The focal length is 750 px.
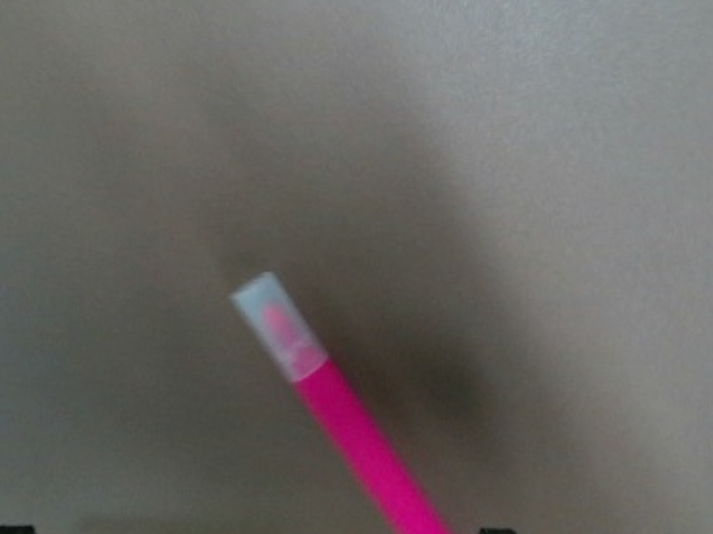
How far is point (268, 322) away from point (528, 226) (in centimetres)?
8.9

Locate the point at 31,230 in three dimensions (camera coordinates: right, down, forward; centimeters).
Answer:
(-10.9, -1.2, 24.3)

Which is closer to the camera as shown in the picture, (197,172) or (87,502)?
(197,172)

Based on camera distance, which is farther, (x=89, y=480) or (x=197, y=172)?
(x=89, y=480)

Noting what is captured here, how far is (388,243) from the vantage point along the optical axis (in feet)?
0.777

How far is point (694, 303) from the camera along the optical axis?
236mm

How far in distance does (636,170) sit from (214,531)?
190 mm

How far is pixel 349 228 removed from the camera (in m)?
0.236

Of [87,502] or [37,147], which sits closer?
[37,147]

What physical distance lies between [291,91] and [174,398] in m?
0.113

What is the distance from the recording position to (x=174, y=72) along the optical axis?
8.87 inches

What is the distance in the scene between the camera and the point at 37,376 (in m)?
0.259

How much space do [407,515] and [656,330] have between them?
10.1 cm

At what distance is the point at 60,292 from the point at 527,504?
17.6 centimetres

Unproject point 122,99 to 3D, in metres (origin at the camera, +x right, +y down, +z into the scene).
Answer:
(-0.073, -0.052, 0.229)

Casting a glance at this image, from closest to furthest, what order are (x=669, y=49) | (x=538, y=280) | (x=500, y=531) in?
1. (x=500, y=531)
2. (x=669, y=49)
3. (x=538, y=280)

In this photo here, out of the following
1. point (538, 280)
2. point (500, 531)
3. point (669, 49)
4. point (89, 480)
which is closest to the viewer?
point (500, 531)

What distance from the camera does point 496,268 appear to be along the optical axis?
237 millimetres

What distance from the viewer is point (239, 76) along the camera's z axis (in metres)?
0.224

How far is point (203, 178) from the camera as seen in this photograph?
0.235 meters

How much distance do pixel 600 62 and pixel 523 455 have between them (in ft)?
0.421

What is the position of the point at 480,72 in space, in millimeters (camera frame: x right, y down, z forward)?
(36, -57, 220)

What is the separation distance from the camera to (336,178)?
23.2cm
